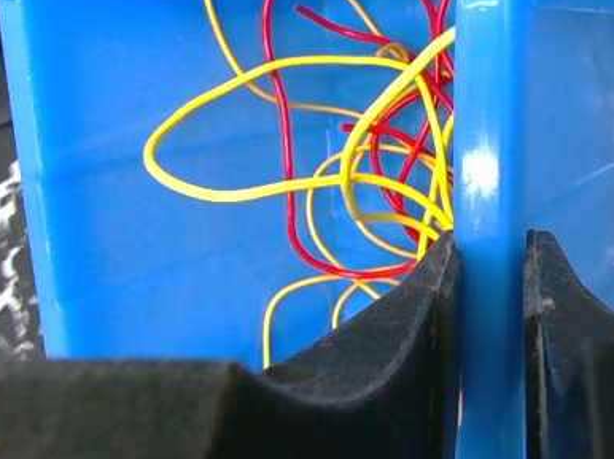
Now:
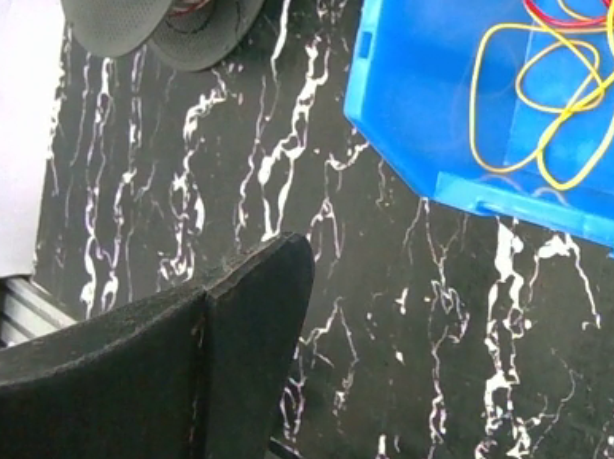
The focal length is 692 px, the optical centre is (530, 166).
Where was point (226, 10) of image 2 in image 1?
hidden
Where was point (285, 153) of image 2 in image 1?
hidden
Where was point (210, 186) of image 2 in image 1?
hidden
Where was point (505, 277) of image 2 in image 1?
hidden
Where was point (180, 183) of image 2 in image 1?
[5, 299]
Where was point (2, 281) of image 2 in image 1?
out of view
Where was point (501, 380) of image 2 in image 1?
out of view
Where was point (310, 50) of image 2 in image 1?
hidden
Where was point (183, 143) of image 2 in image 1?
out of view
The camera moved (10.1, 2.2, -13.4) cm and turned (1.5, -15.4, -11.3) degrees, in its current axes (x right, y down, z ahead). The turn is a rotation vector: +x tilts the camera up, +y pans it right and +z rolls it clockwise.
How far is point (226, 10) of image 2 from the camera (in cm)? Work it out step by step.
Match in image 1: hidden, so can't triangulate
Depth by eye ≈ 53.3 cm
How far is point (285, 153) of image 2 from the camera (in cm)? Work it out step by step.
Match in image 1: hidden, so can't triangulate
Depth by eye ≈ 49.1 cm
